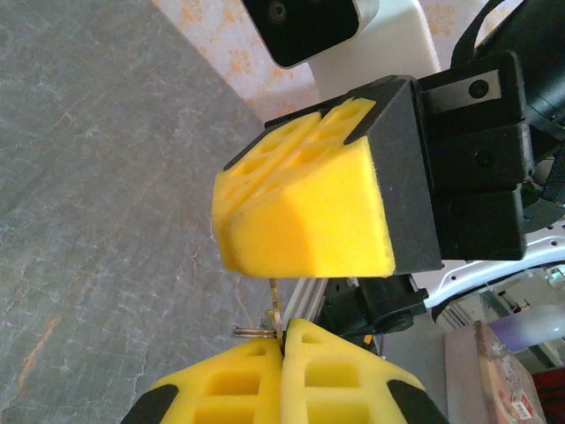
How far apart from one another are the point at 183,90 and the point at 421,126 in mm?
538

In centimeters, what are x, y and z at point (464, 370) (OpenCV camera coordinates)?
(34.7, 29.3, 63.9)

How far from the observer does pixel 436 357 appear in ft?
2.226

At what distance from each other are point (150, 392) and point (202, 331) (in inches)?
12.87

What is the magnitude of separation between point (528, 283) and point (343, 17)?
1321mm

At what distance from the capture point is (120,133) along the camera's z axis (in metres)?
0.438

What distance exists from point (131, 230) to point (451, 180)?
0.339 meters

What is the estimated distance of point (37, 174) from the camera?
13.30 inches

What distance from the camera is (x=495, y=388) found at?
1.907ft

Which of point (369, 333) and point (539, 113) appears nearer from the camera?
point (539, 113)

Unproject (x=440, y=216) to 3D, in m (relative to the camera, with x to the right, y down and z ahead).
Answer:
(0.058, 0.001, 0.124)

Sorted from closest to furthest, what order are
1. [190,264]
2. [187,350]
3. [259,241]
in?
[259,241]
[187,350]
[190,264]

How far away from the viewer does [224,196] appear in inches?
3.62

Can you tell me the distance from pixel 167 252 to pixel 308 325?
33.6 cm

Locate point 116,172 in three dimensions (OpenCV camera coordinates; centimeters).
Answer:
(-18.8, -4.7, 40.4)

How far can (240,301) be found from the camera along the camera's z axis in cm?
42.6

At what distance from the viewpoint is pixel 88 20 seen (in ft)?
1.684

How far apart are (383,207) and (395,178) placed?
1.1cm

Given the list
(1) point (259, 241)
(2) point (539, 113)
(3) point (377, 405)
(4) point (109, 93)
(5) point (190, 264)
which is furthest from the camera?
(4) point (109, 93)

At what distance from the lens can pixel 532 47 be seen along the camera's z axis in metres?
0.156

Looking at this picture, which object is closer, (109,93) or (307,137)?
(307,137)

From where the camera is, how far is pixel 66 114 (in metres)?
0.399
